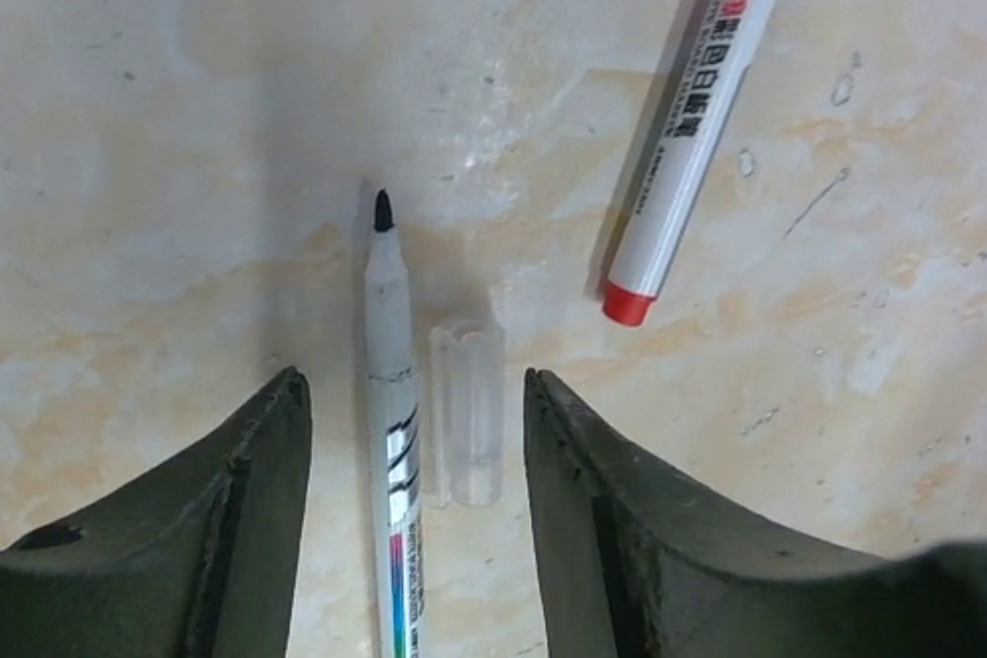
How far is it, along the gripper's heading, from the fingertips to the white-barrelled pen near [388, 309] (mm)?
8 mm

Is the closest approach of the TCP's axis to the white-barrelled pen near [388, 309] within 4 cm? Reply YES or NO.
YES

